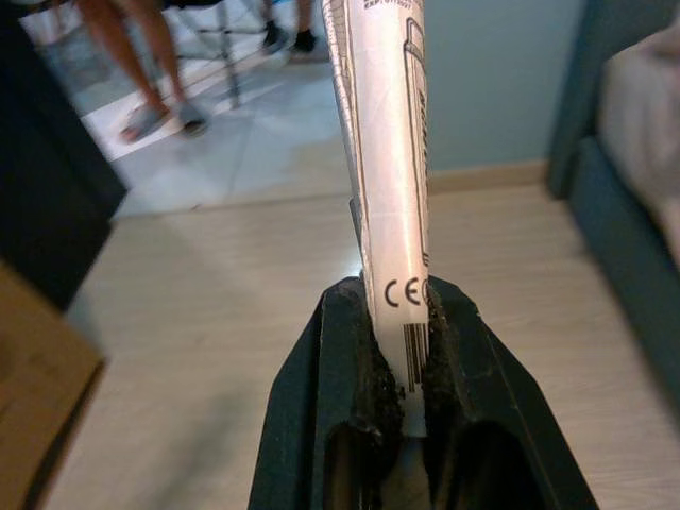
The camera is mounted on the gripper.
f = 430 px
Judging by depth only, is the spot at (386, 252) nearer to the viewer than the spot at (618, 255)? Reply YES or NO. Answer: YES
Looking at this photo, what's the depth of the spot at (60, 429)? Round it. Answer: about 84 cm
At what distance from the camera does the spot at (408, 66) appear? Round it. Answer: about 7 cm
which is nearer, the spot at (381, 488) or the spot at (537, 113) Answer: the spot at (381, 488)
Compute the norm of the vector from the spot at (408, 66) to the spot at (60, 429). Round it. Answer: about 102 cm
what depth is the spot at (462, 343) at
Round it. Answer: about 7 cm
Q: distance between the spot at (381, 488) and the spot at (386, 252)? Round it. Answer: about 4 cm
